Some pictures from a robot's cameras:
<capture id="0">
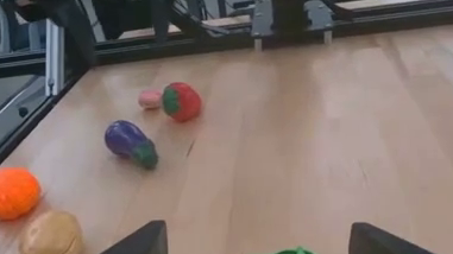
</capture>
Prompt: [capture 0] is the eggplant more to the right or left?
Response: left

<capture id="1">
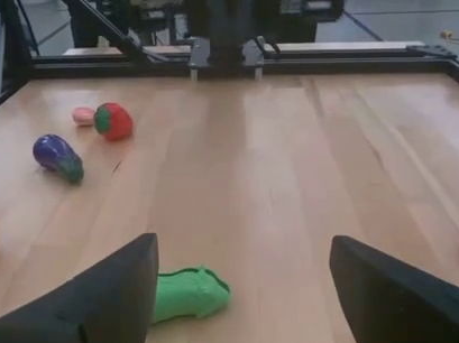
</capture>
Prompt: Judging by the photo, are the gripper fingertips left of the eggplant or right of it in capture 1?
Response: right

